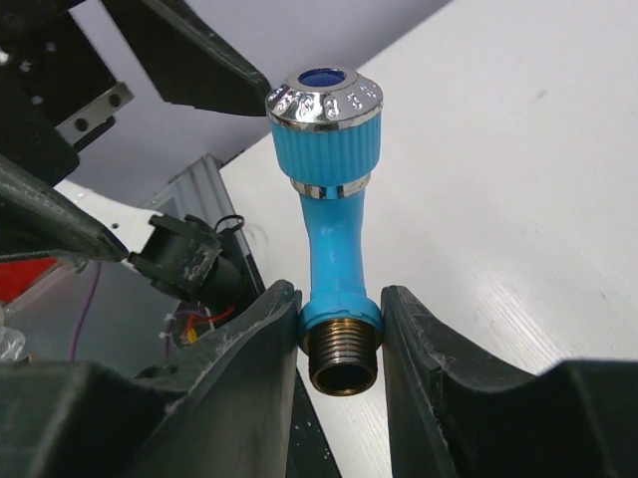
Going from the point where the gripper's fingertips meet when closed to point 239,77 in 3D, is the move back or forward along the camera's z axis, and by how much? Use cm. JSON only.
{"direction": "forward", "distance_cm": 2.1}

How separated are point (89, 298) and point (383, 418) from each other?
1.814 feet

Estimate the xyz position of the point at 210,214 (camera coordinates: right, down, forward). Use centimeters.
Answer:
(-16.9, -3.9, 69.1)

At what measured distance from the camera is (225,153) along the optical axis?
2.580ft

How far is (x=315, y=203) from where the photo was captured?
0.510 ft

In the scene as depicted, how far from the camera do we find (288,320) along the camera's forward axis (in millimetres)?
125

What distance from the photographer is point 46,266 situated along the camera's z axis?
2.706 ft

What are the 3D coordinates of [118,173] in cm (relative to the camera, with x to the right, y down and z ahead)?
(-33.6, -11.0, 74.5)

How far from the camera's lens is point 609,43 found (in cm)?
50.6

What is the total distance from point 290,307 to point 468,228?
394mm

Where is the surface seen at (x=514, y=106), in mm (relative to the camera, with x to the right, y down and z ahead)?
(250, -170, 528)

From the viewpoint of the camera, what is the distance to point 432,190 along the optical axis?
0.525 metres

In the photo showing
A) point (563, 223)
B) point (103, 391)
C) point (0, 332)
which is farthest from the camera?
point (0, 332)

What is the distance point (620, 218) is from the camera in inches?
15.94

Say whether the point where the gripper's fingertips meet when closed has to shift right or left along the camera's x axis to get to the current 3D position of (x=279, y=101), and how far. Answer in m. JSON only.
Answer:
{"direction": "left", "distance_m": 0.020}

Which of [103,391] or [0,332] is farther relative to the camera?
[0,332]

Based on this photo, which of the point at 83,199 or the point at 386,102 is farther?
the point at 386,102

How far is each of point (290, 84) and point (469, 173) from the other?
0.421m

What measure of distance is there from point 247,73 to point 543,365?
357mm

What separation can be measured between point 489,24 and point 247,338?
2.239 feet

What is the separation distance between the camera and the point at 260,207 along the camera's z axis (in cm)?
65.2

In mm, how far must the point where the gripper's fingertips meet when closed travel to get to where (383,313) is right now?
17

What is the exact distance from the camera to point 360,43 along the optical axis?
0.733 meters

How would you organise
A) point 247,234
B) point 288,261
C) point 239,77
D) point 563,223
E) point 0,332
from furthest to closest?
point 0,332 > point 247,234 > point 288,261 > point 563,223 > point 239,77

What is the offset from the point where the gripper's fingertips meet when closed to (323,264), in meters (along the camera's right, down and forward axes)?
(-0.006, -0.009, 0.004)

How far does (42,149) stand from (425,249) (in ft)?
1.275

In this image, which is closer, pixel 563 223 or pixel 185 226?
pixel 563 223
